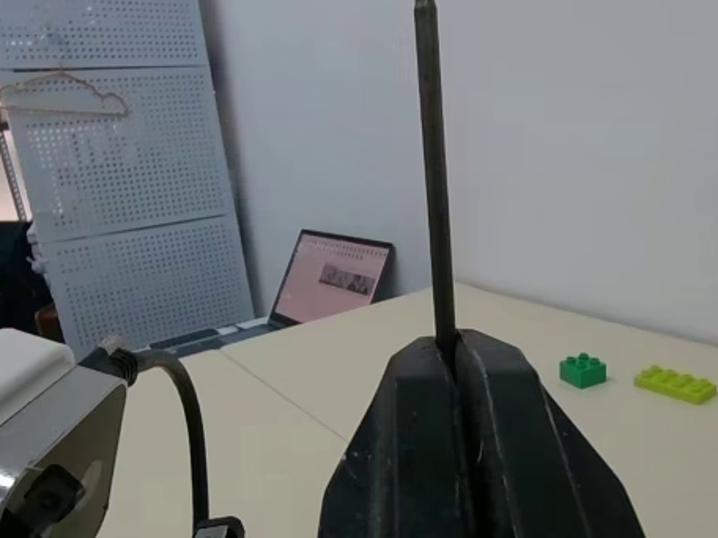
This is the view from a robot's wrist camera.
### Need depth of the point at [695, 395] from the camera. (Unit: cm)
~51.2cm

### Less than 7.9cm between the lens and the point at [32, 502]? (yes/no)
no

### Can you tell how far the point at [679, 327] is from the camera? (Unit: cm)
~66.1cm

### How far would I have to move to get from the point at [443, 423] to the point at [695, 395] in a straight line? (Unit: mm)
~532mm

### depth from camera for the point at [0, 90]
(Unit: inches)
~56.3in

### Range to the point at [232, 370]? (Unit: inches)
~28.5in

